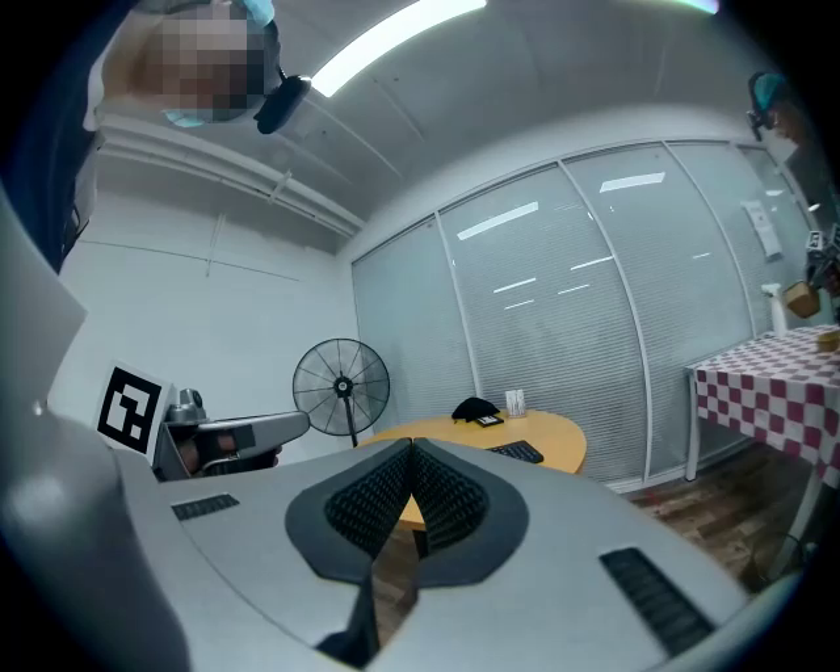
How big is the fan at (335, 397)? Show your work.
Physical size ~ 74.4 cm
Edge pixels: (319, 430), (362, 344)
Apparent size = sqrt((362 - 319)**2 + (430 - 344)**2) = 96 px
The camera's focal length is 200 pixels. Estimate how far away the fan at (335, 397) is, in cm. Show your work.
Distance = focal length * physical size / apparent size = 200 * 74.4 / 96 = 155.0 cm
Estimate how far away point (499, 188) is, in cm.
128.7
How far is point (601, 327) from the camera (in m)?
0.943
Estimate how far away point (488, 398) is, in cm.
127.5
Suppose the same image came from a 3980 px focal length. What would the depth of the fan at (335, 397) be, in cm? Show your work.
Distance = focal length * physical size / apparent size = 3980 * 74.4 / 96 = 3084.5 cm
